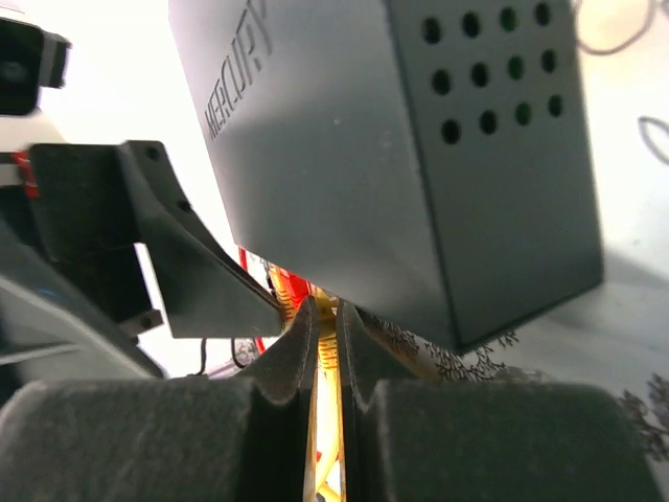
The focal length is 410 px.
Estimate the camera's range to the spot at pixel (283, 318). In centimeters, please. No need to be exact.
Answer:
17 centimeters.
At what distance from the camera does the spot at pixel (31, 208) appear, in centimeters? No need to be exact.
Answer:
17 centimeters.
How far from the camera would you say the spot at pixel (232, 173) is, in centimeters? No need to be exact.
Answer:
14 centimeters.
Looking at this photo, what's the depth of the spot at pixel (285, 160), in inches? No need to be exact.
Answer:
3 inches.
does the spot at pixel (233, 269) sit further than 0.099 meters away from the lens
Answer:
Yes.
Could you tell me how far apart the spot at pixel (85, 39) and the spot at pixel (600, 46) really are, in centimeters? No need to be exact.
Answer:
60 centimeters.
